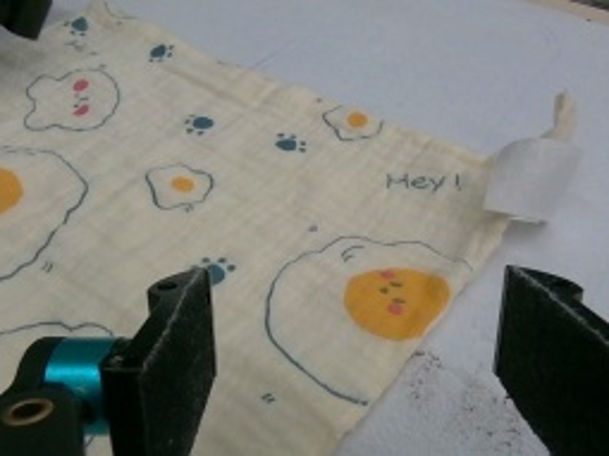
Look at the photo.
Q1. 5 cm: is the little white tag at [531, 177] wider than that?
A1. No

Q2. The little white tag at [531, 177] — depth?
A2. About 21.4 cm

